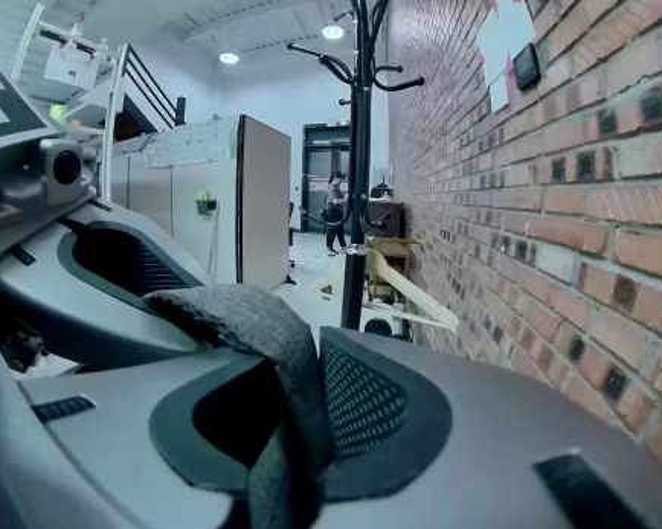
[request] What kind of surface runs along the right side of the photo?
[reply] A brick wall
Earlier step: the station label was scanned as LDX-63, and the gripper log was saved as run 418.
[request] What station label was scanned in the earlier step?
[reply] The station label scanned was LDX-63.
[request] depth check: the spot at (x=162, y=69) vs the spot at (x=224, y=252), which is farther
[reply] the spot at (x=162, y=69)
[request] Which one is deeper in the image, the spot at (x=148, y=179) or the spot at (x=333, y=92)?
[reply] the spot at (x=333, y=92)
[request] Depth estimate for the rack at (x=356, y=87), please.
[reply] 0.41 meters
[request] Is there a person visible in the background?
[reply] Yes, there is
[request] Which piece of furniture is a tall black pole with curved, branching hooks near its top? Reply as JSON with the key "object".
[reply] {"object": "coat rack"}
